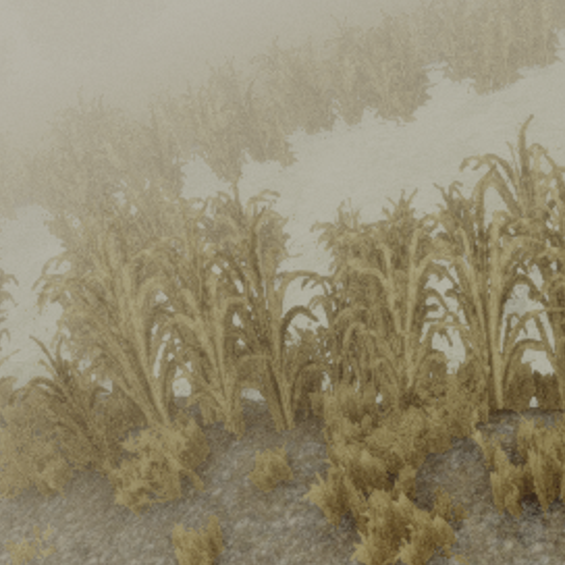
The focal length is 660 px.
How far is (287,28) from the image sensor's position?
95.0 ft

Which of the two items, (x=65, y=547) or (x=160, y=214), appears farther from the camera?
(x=160, y=214)

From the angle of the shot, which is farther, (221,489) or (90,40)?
(90,40)

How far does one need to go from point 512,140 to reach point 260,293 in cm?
805

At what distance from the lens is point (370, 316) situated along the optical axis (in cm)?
570

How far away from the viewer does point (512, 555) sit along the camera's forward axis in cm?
406

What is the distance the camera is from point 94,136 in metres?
14.9

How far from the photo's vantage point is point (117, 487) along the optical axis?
547cm

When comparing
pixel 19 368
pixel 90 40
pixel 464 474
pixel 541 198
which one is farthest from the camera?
pixel 90 40

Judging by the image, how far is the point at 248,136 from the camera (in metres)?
13.3

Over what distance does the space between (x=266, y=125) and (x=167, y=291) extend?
23.0ft

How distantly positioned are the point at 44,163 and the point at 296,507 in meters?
11.0

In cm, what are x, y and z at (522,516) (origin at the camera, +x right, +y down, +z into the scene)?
(152, 142, 424)

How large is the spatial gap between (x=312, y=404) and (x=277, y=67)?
1171cm

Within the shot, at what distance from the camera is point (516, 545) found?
410cm

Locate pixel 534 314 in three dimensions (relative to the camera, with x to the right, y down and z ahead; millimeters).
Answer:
(1992, 230, 5080)

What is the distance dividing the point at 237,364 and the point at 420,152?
7.94 metres

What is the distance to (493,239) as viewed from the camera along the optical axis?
5173mm

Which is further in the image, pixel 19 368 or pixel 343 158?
pixel 343 158

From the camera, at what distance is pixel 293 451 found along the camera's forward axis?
5.54m

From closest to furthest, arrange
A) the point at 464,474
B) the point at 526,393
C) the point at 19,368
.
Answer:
the point at 464,474
the point at 526,393
the point at 19,368

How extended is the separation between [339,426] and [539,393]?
1.62 meters
